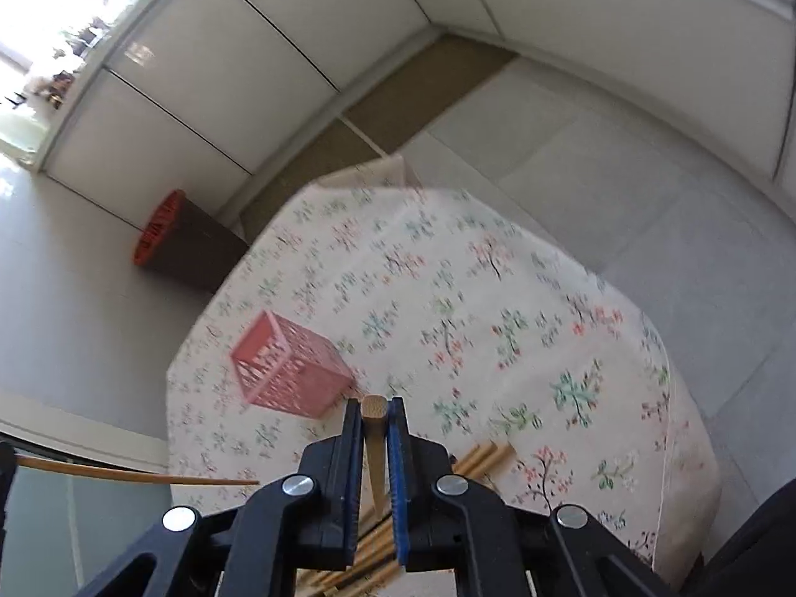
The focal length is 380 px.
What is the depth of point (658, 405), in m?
0.229
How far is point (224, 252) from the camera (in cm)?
109.4
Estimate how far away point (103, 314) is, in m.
0.808
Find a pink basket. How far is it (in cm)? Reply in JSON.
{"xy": [293, 371], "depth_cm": 34.5}
